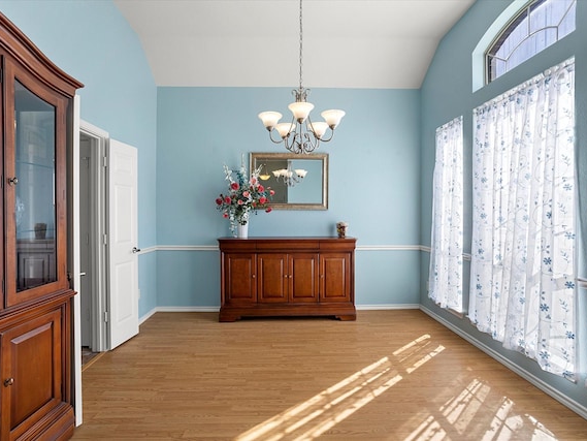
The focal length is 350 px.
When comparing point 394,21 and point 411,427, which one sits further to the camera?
point 394,21

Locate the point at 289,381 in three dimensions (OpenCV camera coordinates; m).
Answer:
(-0.03, 1.28, 2.82)

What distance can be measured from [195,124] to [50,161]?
3.09 meters

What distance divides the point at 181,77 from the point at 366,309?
13.4 feet

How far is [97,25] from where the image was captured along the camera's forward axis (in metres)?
3.26

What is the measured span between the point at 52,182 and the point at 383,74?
423cm

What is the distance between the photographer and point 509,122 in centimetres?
299

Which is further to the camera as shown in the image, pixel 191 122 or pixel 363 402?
pixel 191 122

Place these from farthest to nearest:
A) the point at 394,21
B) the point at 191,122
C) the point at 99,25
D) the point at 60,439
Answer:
the point at 191,122 → the point at 394,21 → the point at 99,25 → the point at 60,439

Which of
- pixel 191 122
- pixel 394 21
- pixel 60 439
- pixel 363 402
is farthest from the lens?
pixel 191 122

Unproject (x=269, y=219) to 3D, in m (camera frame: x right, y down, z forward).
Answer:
(-0.33, -0.01, 4.92)

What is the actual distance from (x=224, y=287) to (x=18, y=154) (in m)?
2.96

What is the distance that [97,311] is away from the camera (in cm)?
341

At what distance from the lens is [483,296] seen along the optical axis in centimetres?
331

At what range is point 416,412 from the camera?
239 centimetres

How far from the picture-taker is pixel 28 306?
1.71 metres

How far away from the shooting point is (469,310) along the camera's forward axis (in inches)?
140

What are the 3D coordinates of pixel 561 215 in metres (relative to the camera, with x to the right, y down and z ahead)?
(1.81, -0.03, 2.42)

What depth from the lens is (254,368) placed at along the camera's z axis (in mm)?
3064

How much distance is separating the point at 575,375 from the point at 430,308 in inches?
93.2

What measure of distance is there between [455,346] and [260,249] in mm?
2384

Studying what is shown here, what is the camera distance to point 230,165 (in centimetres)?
487

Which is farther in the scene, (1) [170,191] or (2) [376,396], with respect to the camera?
(1) [170,191]
